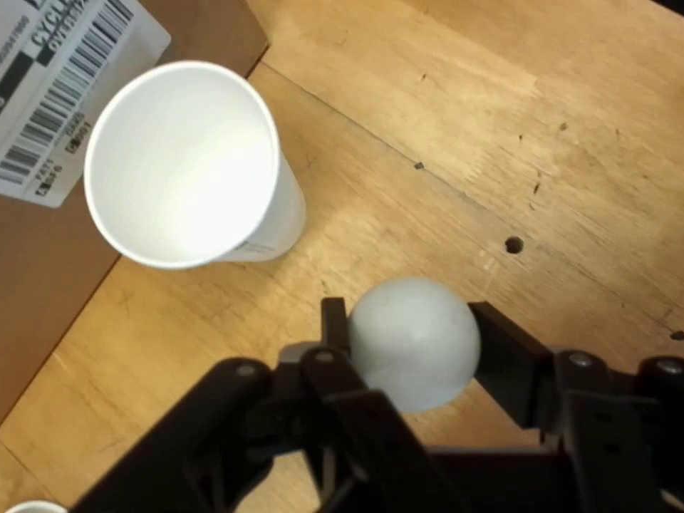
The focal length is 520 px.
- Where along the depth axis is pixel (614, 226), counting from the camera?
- Approx. 283mm.
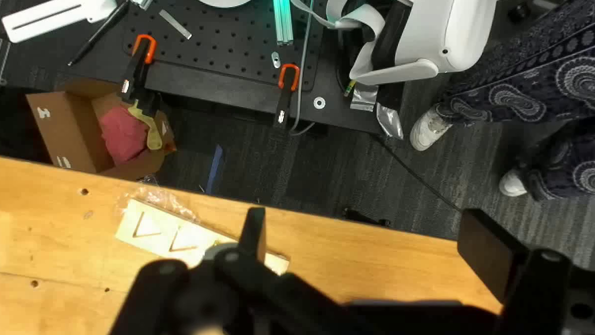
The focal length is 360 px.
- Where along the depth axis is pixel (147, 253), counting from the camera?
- Approx. 466mm.
